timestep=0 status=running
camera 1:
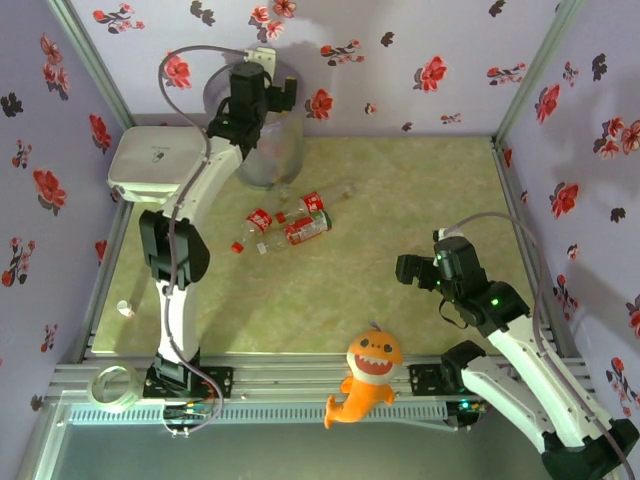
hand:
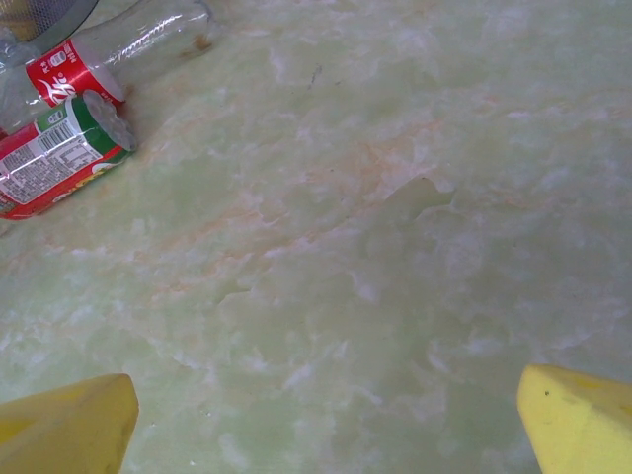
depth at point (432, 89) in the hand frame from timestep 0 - 30 centimeters
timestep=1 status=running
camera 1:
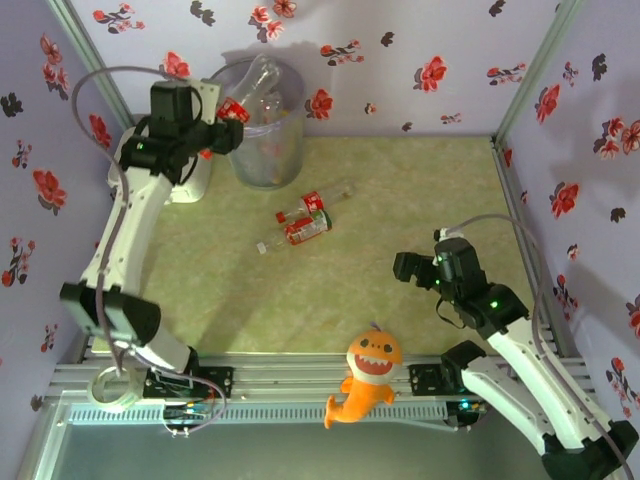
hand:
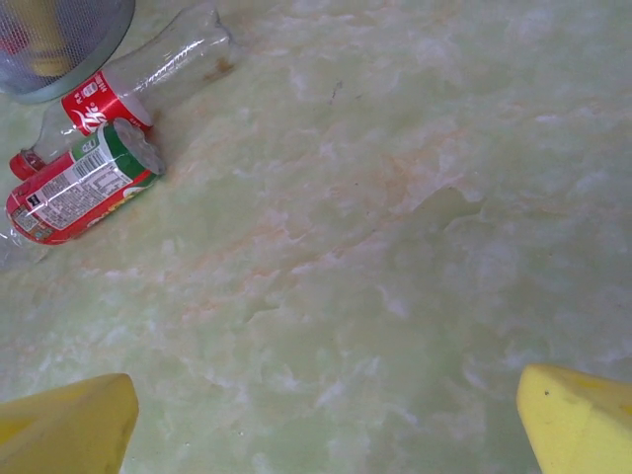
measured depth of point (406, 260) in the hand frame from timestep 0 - 26 centimeters
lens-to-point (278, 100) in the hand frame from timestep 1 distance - 35 centimeters
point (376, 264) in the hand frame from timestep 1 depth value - 27 centimeters
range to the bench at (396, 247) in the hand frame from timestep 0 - 27 centimeters
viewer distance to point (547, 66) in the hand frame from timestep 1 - 28 centimeters
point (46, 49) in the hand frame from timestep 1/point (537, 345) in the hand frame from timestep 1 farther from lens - point (46, 49) in the hand frame from timestep 1
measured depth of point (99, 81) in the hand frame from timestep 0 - 33 centimeters
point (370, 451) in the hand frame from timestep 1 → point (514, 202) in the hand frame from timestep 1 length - 19 centimeters
